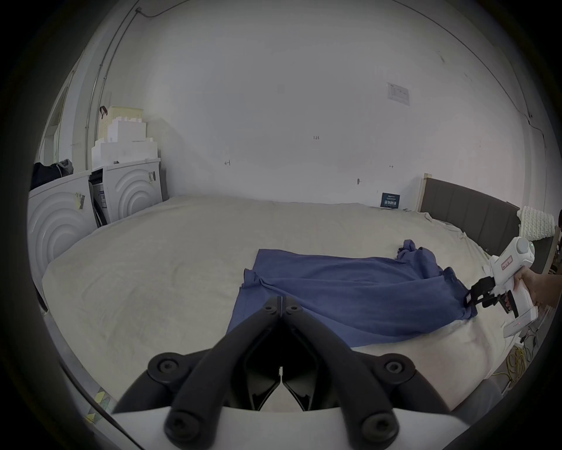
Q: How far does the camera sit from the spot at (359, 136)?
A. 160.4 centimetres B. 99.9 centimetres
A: B
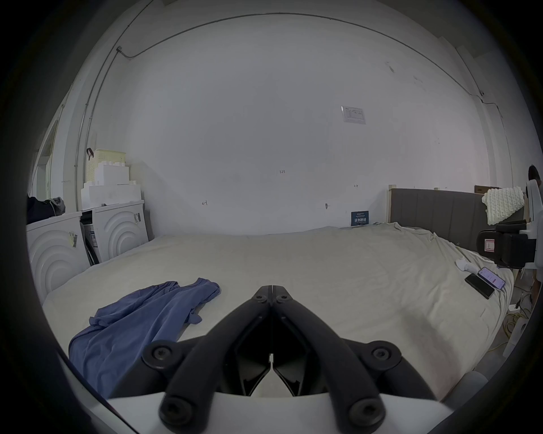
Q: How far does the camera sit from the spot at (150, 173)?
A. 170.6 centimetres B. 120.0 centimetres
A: B
